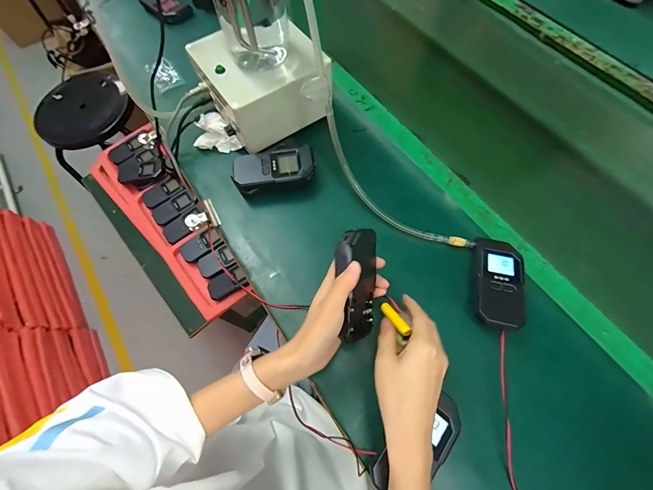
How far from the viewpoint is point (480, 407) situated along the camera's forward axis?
34.6cm

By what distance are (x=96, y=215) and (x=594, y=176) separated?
1544 millimetres

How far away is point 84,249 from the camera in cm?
118.9

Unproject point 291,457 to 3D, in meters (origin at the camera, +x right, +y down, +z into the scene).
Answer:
(-0.054, 0.325, 0.467)

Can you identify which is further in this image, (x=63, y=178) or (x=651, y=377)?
(x=63, y=178)

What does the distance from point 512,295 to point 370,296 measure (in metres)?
0.171

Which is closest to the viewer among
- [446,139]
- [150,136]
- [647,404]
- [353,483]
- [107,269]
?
[647,404]

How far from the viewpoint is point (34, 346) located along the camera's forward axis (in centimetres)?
89.1

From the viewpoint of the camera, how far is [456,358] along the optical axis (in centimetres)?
38.1

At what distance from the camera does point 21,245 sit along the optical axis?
3.379 ft

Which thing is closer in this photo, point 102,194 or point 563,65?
point 563,65

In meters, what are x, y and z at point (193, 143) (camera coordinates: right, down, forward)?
(-0.219, -0.167, 0.502)

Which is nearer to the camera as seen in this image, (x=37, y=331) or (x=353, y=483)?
(x=353, y=483)

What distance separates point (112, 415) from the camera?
261mm

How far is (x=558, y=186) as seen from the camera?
543 millimetres

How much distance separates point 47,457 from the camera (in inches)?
7.69

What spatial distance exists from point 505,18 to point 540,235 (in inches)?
17.05

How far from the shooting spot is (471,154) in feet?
2.060

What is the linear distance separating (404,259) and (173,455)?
33.6 cm

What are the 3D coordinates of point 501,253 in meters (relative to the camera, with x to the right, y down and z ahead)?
(0.228, 0.011, 0.396)

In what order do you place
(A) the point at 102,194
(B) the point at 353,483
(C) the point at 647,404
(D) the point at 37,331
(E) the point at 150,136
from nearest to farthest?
(C) the point at 647,404 < (B) the point at 353,483 < (E) the point at 150,136 < (A) the point at 102,194 < (D) the point at 37,331

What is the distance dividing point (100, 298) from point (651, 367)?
1.387 m

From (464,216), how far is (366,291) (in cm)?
20.0
